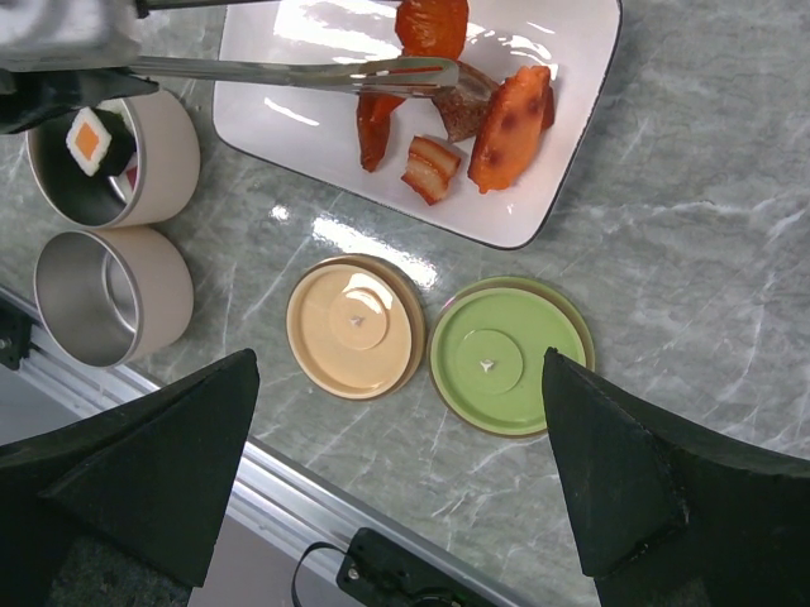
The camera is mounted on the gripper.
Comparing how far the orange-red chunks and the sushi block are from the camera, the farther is the sushi block.
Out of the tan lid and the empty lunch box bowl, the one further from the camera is the empty lunch box bowl.
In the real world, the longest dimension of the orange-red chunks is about 7.3 centimeters.
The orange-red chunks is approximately 3.5 centimeters in width.
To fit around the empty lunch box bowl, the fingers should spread 12.9 centimeters.
